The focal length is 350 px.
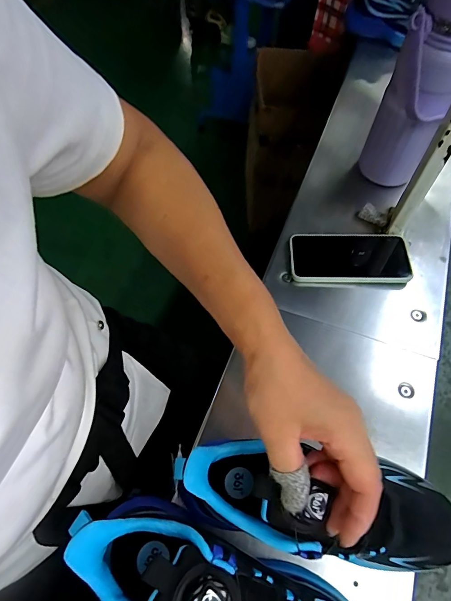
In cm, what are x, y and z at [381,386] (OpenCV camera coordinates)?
(18.4, 10.2, 39.7)

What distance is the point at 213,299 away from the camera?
261 mm

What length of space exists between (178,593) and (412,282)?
0.44 metres

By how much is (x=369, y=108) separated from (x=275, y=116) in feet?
1.72

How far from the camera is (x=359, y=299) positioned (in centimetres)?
46.1

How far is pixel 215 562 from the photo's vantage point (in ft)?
0.74

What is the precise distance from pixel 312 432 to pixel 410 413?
23.4 cm

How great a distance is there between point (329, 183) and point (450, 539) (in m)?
0.54

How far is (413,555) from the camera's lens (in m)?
0.26

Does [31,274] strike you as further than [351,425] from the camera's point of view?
No

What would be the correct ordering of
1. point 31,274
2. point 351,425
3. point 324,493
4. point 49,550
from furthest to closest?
point 49,550, point 324,493, point 351,425, point 31,274

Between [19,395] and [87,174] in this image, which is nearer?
[19,395]

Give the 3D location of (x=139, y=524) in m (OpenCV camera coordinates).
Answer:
(-0.062, 0.164, 0.248)

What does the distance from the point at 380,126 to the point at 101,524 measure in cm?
60.2

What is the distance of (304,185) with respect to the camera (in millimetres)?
645

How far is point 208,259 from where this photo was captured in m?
0.25

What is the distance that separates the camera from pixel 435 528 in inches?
10.51

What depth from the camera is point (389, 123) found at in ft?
1.69

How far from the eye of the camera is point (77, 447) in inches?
11.46

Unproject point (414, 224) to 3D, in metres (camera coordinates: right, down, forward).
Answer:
(0.291, -0.114, 0.536)

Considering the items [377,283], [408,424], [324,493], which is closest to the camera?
[324,493]

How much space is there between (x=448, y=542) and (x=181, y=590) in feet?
0.70

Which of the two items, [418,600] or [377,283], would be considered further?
[377,283]
